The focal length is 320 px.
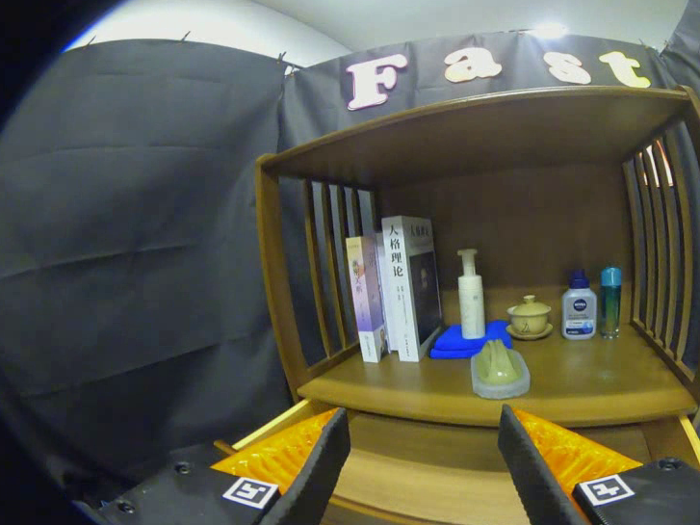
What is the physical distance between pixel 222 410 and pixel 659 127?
1218 mm

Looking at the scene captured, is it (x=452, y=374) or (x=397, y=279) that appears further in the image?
(x=397, y=279)

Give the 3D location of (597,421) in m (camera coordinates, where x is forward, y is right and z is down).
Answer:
(0.200, 0.234, 0.181)

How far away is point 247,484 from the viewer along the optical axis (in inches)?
2.65

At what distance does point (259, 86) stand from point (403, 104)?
675 mm

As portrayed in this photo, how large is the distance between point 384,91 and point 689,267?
1.245 metres

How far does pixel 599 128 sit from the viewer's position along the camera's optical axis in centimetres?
27.8

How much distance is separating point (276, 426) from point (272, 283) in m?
0.218

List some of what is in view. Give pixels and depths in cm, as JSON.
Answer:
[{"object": "grey tray", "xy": [500, 373], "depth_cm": 30.9}, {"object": "countertop", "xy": [605, 392], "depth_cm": 24.2}, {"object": "blue cloth", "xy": [460, 344], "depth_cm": 46.4}, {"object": "pulled-out drawer", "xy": [421, 488], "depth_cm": 27.3}]

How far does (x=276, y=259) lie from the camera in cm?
43.8

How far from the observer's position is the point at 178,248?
865 millimetres

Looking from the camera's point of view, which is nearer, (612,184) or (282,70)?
(612,184)

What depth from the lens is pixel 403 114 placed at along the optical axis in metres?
0.309

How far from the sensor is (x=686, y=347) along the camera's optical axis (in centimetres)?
21.1

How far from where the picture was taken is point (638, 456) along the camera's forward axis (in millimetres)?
182

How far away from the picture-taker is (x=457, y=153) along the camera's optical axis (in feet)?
1.445

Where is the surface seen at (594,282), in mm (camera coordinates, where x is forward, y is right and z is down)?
(464, 456, 35)

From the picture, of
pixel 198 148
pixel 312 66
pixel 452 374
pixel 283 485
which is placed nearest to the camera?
pixel 283 485
